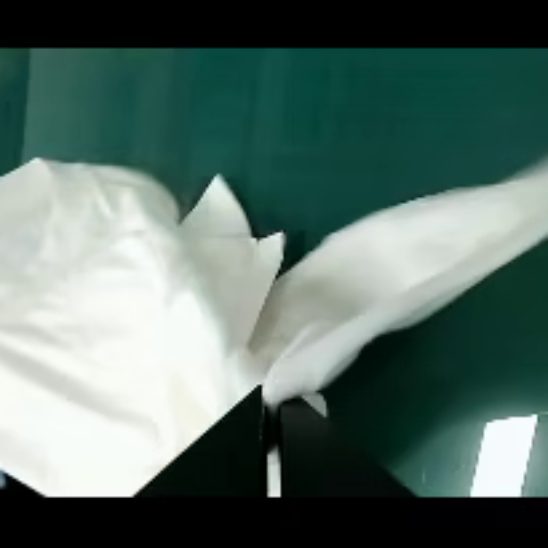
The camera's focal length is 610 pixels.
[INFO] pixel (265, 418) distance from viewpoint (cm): 14.3
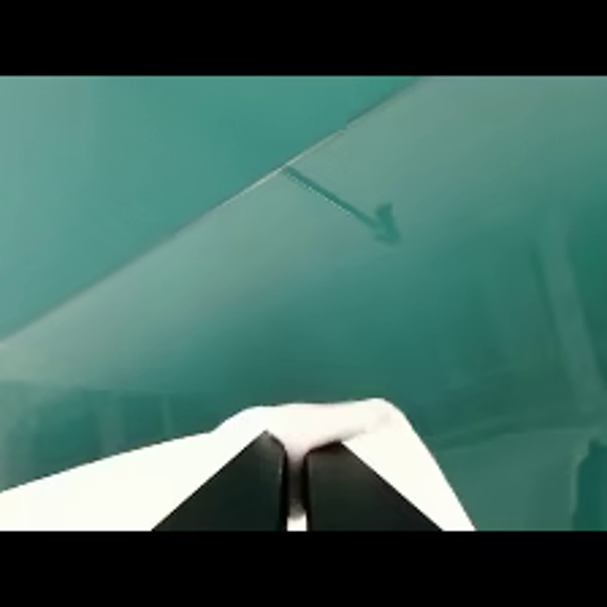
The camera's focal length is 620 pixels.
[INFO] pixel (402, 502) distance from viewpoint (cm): 11.3
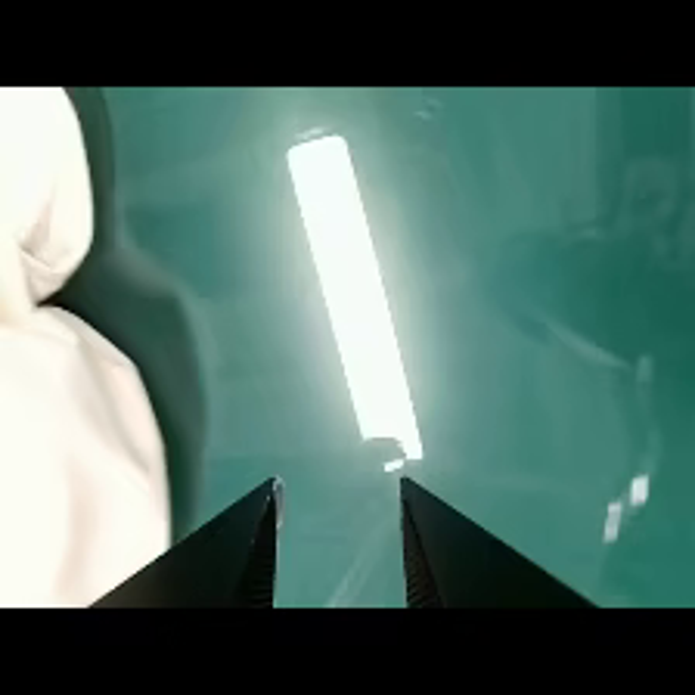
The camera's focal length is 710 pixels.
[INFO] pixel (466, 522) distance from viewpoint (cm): 13.7
